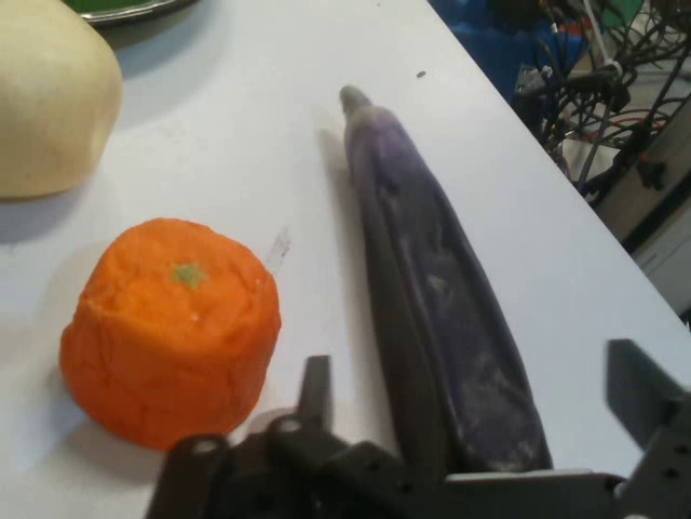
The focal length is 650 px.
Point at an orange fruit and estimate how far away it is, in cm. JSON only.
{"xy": [172, 325], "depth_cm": 17.0}
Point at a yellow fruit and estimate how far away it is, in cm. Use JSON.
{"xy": [42, 98], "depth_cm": 20.2}
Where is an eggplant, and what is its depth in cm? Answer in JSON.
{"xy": [433, 281], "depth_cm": 24.5}
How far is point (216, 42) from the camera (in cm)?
33.4
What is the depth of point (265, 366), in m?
0.197
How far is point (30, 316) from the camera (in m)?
0.212
